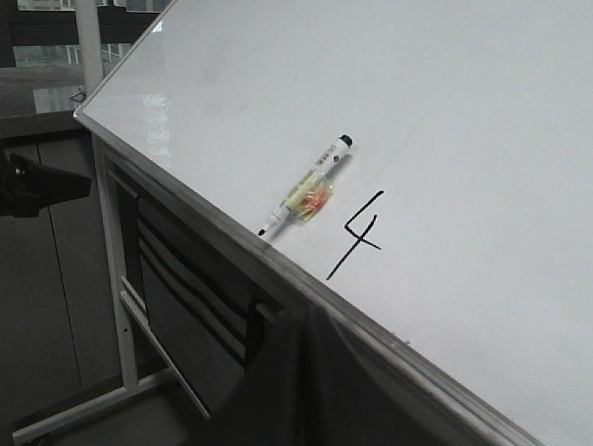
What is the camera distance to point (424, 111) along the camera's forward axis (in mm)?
458

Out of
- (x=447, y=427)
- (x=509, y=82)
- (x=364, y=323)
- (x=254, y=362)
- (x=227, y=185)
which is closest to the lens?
(x=254, y=362)

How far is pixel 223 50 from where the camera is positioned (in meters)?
0.73

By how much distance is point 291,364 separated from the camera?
0.09m

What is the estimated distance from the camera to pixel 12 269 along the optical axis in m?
1.03

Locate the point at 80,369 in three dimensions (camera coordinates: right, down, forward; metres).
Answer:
(-0.550, 0.371, 1.247)

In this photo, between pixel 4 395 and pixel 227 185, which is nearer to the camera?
pixel 227 185

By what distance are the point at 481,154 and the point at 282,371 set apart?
363 millimetres

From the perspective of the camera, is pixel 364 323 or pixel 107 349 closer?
pixel 364 323

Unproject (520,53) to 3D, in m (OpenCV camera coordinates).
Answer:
(0.200, -0.152, 0.428)

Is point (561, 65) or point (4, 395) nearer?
point (561, 65)

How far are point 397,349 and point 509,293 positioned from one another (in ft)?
0.29

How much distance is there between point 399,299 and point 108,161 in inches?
30.88

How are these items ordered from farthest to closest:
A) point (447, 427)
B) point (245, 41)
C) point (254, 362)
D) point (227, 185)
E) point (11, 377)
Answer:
1. point (11, 377)
2. point (245, 41)
3. point (227, 185)
4. point (447, 427)
5. point (254, 362)

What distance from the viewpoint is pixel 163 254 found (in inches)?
32.24

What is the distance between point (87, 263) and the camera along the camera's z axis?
1127 millimetres

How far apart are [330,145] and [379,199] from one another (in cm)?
10.1

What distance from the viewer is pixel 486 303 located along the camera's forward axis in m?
0.34

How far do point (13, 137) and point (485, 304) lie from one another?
900 mm

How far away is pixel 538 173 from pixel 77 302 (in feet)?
3.56

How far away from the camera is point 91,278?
3.781ft

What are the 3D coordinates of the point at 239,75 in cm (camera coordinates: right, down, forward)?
(-8.0, -20.6, 67.2)

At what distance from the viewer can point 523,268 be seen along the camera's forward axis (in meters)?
0.34
